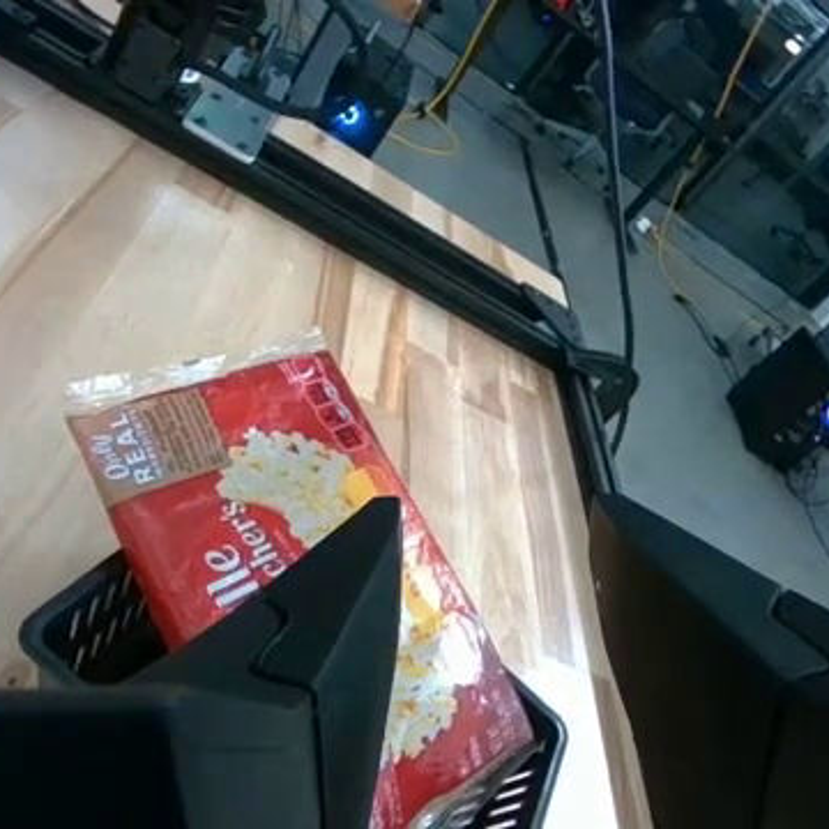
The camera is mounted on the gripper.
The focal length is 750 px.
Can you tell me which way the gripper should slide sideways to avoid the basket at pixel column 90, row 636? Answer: right
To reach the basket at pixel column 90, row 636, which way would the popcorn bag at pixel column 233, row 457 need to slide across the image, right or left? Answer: left
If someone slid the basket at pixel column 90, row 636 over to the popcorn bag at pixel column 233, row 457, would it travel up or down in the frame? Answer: up
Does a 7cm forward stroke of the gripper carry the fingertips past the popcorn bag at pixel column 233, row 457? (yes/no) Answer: no
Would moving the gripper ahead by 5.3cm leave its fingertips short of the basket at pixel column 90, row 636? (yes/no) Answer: yes
